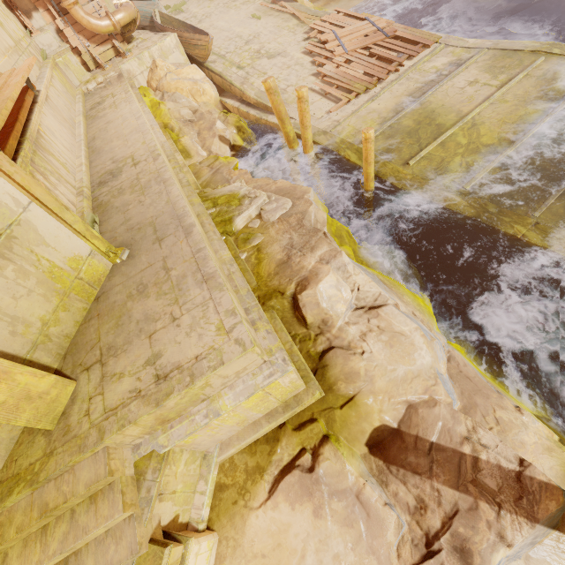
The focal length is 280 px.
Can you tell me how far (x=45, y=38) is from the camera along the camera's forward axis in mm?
9742

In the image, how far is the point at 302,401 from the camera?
3613mm

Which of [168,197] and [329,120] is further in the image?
[329,120]

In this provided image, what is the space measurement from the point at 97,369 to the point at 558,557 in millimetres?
5141

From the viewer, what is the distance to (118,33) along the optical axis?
40.3 feet

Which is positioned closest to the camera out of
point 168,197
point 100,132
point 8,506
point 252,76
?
point 8,506

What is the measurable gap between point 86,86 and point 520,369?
1557cm

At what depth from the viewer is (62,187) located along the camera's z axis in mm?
4984

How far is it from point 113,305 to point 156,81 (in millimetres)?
12550

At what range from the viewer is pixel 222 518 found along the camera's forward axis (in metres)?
3.32

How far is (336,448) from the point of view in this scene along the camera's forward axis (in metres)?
3.41

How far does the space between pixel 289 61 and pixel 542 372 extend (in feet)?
44.1

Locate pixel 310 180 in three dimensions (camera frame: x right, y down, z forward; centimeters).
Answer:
(96, -351, 973)

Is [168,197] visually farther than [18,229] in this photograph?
Yes

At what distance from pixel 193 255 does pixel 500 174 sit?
7335mm

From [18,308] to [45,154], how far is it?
12.0ft

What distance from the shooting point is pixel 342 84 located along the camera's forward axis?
1017 centimetres

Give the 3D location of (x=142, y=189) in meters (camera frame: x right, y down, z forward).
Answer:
(-2.53, -1.68, 5.10)

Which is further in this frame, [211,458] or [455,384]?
[455,384]

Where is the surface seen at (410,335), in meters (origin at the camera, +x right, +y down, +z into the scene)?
(1.85, 0.77, 4.09)

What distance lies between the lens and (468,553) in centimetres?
277

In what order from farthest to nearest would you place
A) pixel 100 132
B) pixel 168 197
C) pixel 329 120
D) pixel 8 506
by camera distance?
pixel 329 120
pixel 100 132
pixel 168 197
pixel 8 506

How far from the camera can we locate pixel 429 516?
9.93 ft
